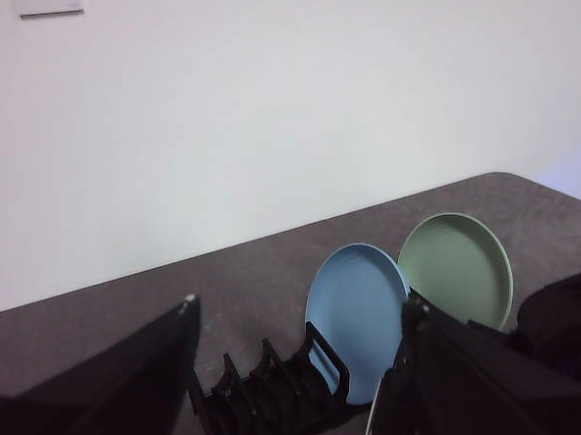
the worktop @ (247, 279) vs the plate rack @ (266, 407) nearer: The plate rack
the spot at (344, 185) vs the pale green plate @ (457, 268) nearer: The pale green plate @ (457, 268)
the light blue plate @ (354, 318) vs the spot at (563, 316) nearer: The spot at (563, 316)
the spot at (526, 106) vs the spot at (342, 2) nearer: The spot at (342, 2)
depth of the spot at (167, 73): 0.76 m
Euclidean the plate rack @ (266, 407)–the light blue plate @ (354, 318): 0.16 m
